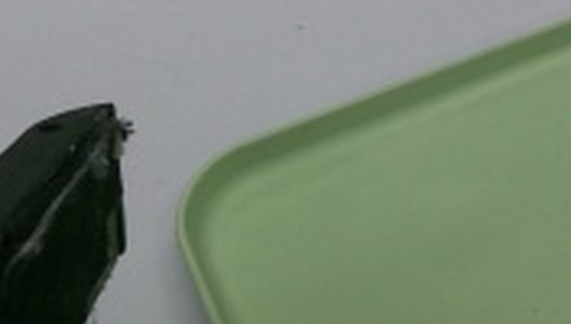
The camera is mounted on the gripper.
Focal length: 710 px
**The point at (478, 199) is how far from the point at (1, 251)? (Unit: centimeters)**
19.2 centimeters

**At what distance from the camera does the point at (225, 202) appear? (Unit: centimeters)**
24.7 centimeters

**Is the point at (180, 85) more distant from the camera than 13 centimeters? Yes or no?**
yes

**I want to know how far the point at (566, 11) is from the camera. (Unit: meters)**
0.307 meters

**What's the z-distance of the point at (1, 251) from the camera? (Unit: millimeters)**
69 millimeters

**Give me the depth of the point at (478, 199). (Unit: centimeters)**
23.7 centimeters

